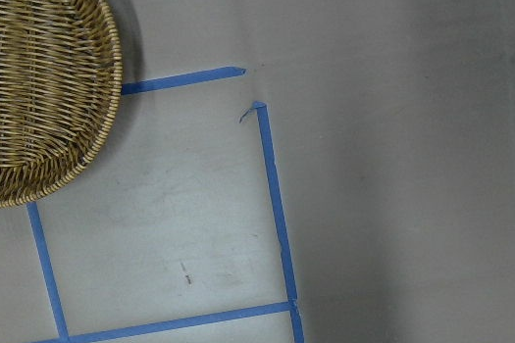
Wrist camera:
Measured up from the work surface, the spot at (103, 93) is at 1.7 centimeters.
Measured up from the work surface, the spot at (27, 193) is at 3.9 centimeters.
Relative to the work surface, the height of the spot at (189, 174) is 0.0 centimeters.
